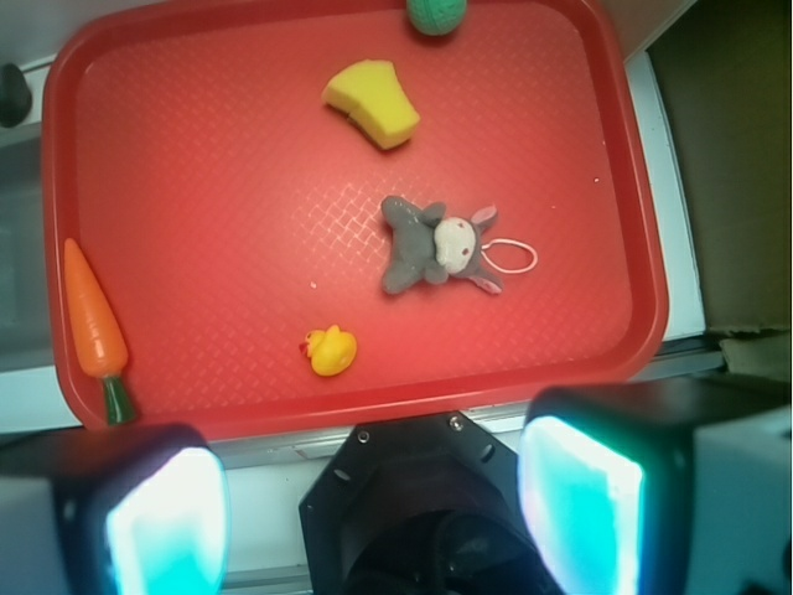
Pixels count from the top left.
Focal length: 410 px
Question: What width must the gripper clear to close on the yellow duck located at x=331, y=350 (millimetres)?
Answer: 32

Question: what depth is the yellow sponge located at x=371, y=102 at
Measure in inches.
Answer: 10.0

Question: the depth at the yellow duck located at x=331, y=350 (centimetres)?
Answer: 25.1

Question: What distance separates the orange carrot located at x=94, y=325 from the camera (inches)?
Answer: 9.9

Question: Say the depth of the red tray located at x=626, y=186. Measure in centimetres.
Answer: 27.7

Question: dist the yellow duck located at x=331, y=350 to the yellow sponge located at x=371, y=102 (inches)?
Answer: 6.2

